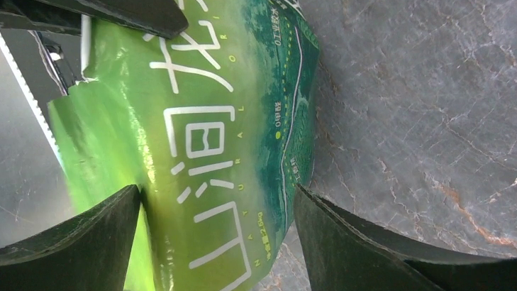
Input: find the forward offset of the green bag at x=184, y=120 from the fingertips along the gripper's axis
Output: 21mm
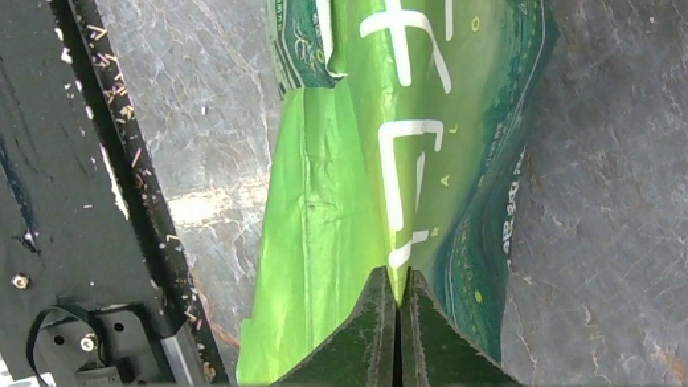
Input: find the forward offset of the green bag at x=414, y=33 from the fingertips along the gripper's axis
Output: 17mm
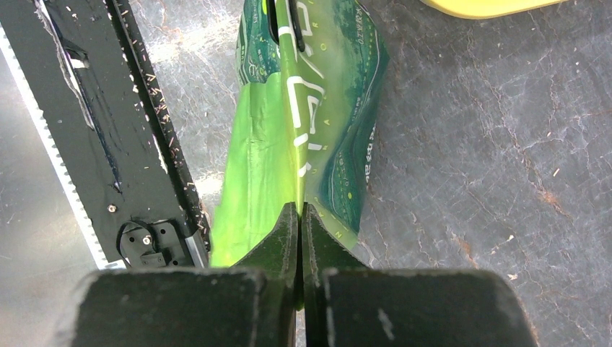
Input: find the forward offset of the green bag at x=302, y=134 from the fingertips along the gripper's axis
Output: 6mm
